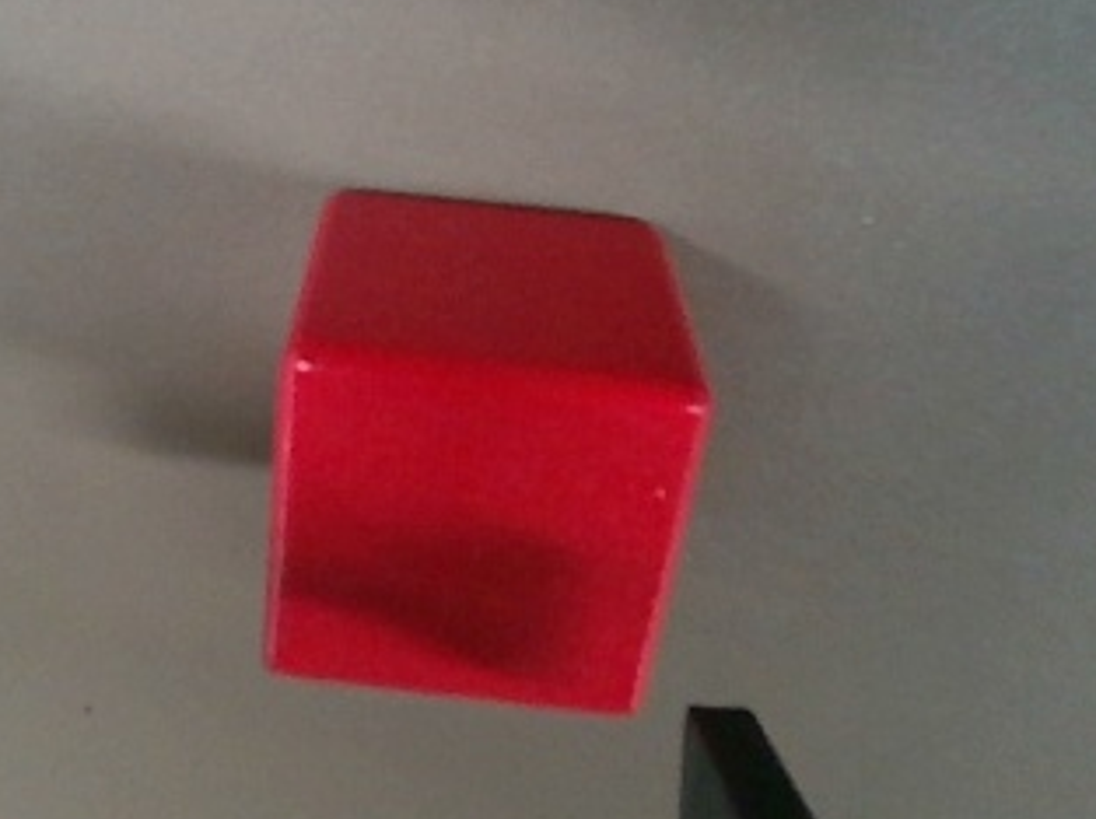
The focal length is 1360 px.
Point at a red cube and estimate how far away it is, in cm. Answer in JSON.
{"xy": [488, 449], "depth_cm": 16.5}
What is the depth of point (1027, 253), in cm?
19.8
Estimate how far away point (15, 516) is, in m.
0.233
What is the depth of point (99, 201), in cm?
20.7
